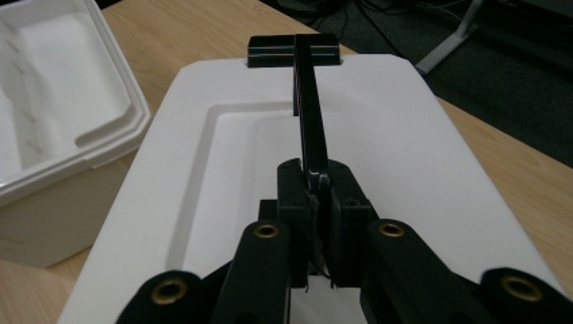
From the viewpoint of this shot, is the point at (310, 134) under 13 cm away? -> Yep.
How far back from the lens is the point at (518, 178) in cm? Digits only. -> 33.8
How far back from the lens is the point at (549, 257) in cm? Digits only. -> 28.9
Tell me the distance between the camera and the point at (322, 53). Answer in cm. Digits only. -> 19.1
